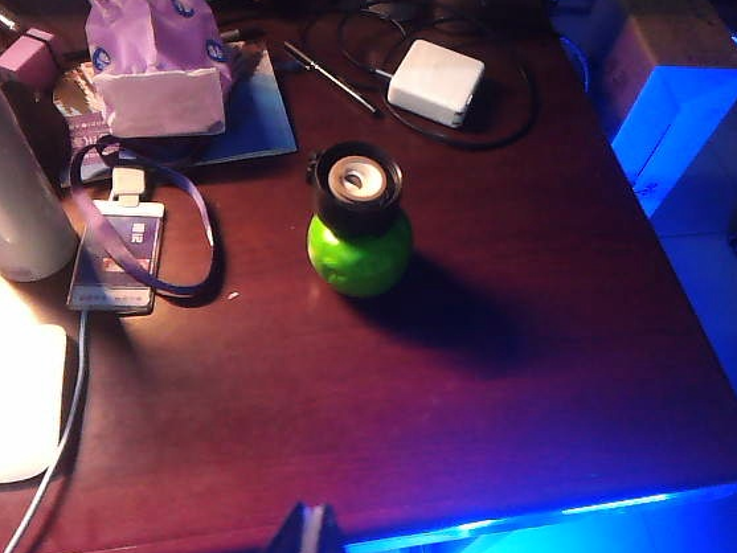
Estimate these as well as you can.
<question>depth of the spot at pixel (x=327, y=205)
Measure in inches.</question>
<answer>16.0 in</answer>
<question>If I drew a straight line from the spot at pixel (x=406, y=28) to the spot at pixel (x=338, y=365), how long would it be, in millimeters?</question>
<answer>417 mm</answer>
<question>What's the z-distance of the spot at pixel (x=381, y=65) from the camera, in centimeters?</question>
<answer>64.5 cm</answer>
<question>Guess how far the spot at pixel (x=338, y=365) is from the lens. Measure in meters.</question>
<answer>0.456 m</answer>
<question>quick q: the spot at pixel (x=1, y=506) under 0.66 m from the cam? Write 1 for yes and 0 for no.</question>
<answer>1</answer>
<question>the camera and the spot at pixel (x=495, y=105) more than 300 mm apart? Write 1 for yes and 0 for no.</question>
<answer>1</answer>
